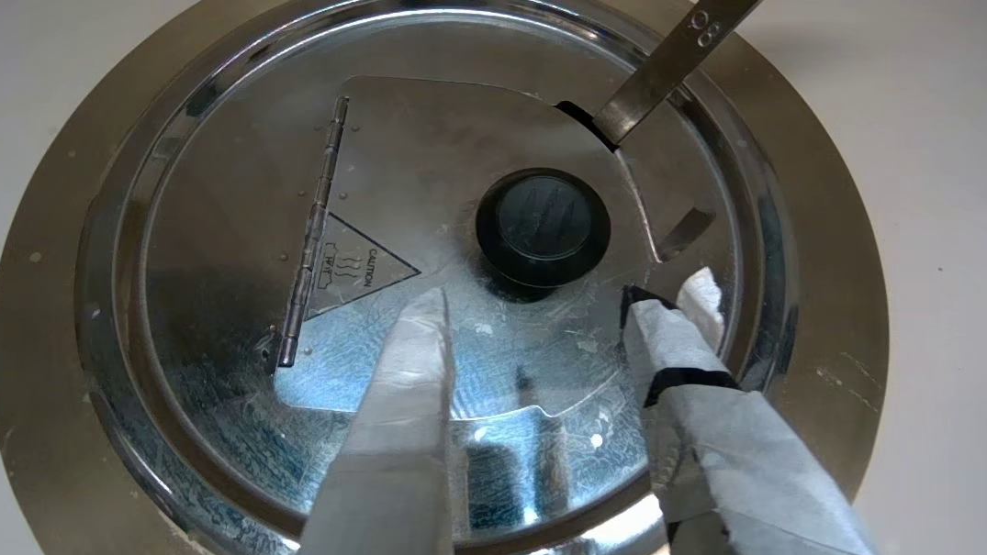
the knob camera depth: 19 cm.
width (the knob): 4 cm.
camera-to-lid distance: 20 cm.
